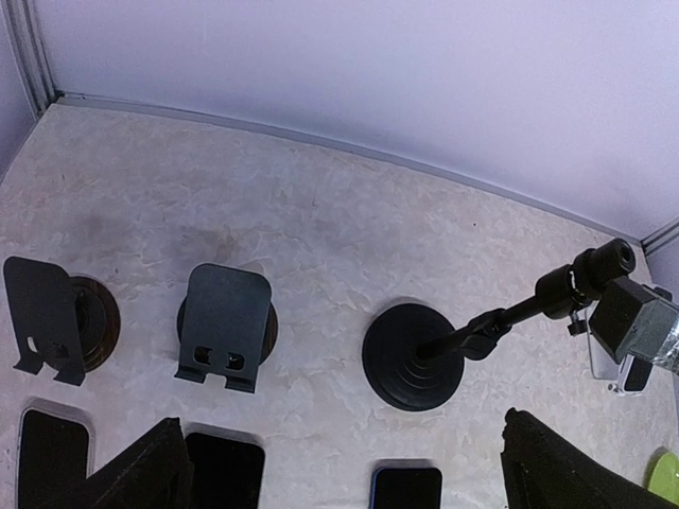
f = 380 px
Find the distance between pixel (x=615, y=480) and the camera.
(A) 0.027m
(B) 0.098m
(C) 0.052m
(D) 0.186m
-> (C) 0.052m
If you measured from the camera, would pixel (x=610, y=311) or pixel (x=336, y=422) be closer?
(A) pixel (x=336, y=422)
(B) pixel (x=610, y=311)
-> (B) pixel (x=610, y=311)
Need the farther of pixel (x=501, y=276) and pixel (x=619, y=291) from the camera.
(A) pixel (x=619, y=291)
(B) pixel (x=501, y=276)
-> (B) pixel (x=501, y=276)
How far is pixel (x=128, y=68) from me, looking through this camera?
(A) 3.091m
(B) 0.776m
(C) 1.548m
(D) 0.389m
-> (D) 0.389m
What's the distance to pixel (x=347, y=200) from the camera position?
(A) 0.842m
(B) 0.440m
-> (B) 0.440m
